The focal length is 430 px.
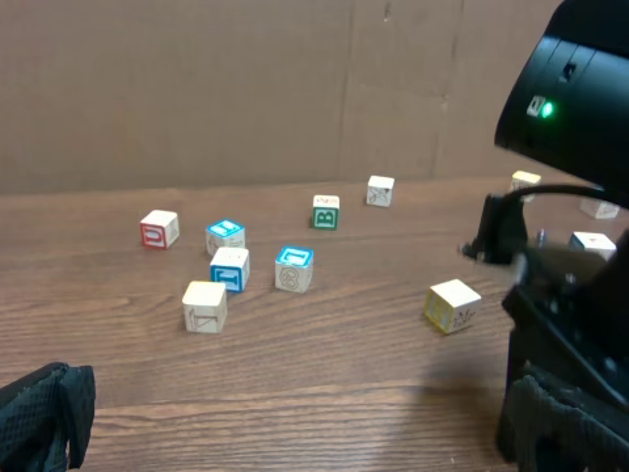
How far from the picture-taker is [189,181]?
0.626 meters

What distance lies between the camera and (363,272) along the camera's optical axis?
1.438ft

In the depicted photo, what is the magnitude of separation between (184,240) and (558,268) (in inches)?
14.56

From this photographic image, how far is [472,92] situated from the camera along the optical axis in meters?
0.623

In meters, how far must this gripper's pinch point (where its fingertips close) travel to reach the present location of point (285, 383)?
0.223

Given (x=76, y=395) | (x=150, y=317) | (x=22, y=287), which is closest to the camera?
(x=76, y=395)

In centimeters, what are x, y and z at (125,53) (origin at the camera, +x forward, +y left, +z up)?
(53.3, 24.6, 23.7)

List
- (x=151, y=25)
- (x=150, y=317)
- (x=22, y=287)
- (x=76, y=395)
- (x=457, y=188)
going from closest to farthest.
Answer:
(x=76, y=395) < (x=150, y=317) < (x=22, y=287) < (x=151, y=25) < (x=457, y=188)

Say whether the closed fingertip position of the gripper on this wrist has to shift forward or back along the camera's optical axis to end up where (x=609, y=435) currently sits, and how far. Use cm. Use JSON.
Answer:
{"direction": "back", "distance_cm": 2.6}

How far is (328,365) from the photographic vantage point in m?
0.324

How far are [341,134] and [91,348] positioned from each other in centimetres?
43.6

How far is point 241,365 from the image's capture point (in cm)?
31.8

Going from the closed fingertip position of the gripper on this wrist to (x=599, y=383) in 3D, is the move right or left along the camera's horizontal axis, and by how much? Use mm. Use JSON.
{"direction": "right", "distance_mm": 116}

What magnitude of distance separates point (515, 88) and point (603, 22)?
34 millimetres

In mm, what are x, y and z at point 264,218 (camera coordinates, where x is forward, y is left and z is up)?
(533, 64, 22)

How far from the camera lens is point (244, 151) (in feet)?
2.013

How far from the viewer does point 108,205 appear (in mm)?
549

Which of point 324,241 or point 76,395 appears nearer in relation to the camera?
point 76,395

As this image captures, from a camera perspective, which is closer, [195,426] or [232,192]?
[195,426]

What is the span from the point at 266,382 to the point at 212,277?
12.3 centimetres

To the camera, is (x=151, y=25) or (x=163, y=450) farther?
(x=151, y=25)

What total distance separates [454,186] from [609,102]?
495 millimetres

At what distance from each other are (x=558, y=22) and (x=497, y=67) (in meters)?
0.493

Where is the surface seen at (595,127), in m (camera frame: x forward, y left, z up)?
(0.164, -0.104, 0.040)

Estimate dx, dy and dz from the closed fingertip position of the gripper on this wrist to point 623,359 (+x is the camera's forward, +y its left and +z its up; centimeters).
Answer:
(8.8, -13.4, -1.7)

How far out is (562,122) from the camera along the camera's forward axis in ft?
0.558

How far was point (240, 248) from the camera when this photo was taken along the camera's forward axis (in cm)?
40.3
